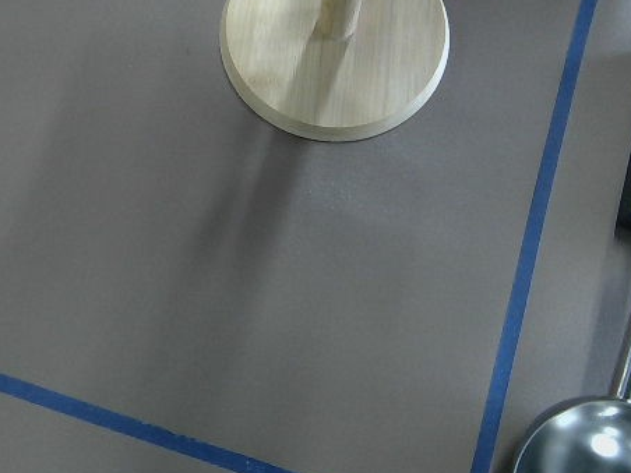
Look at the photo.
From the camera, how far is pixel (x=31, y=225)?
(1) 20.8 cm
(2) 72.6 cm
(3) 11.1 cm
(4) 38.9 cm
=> (4) 38.9 cm
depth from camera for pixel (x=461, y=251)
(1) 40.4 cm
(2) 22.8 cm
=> (1) 40.4 cm
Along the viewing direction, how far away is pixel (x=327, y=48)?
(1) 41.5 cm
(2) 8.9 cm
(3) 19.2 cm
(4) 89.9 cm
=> (1) 41.5 cm
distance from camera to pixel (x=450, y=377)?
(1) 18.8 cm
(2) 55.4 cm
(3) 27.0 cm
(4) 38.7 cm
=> (4) 38.7 cm
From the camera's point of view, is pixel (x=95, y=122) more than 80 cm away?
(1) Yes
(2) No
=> (2) No
